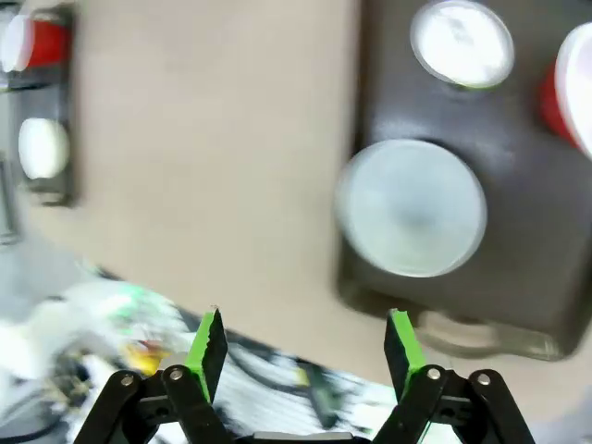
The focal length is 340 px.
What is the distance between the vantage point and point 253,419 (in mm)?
766

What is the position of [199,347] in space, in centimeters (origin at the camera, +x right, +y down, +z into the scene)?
(-3.7, 4.4, 11.8)

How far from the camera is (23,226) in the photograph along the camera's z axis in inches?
110.01

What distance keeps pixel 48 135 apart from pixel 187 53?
0.310 meters

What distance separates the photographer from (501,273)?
29.2cm

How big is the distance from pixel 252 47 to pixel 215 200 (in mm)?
189

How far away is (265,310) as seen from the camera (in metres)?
0.435

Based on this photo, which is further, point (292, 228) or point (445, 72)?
point (292, 228)

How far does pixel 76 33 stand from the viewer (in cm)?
42.4

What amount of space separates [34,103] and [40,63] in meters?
0.185

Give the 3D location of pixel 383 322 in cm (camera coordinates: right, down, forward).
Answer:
(9.9, 10.7, 36.8)

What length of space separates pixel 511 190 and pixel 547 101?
0.092 metres

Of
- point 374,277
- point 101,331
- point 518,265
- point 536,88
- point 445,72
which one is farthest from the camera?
point 101,331

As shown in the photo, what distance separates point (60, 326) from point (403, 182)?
789mm

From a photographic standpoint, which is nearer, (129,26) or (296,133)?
(296,133)

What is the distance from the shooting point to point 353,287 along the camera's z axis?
0.360 metres

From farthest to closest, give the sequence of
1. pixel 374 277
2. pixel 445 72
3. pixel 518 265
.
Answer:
pixel 374 277 > pixel 518 265 > pixel 445 72

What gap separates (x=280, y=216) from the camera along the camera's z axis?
1.247ft

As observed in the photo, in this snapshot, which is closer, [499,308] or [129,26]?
[499,308]

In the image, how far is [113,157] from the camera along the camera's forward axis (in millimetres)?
469

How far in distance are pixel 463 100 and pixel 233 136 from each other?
0.248 meters

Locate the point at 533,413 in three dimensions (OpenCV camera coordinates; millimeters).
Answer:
(309, 242, 312)

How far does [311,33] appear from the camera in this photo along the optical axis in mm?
297
